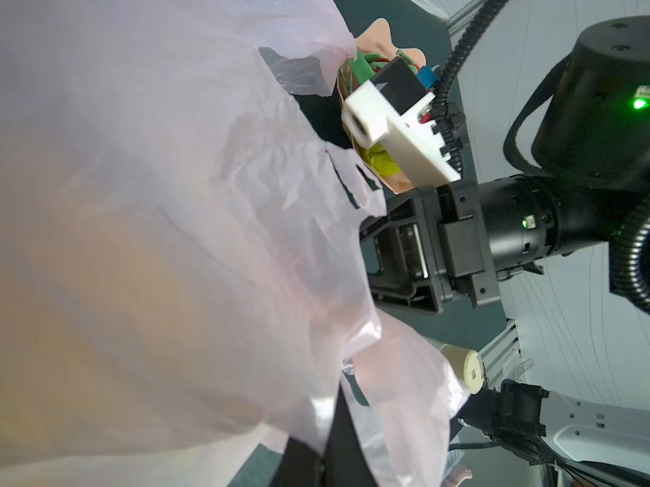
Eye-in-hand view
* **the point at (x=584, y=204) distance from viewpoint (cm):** 15.7
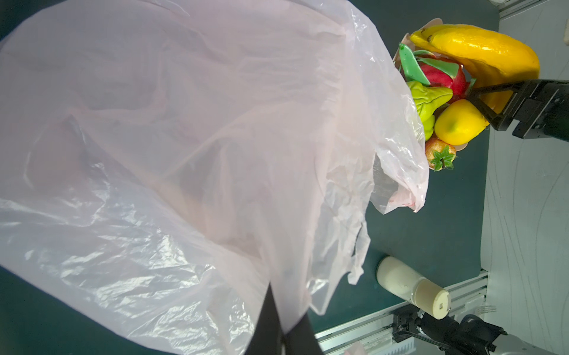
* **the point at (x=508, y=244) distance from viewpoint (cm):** 55.2
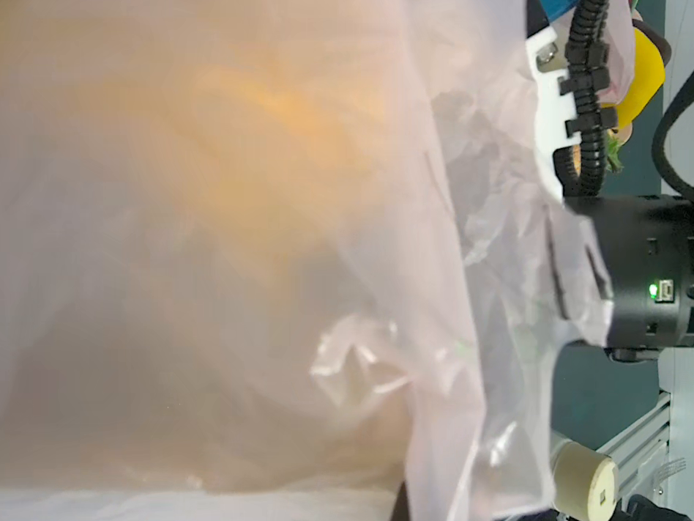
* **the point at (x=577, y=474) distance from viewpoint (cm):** 34.5
